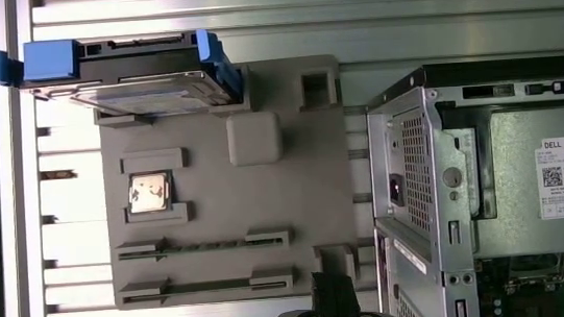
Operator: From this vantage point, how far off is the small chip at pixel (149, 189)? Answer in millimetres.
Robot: about 356mm
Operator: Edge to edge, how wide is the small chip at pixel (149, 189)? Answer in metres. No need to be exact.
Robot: about 0.03m
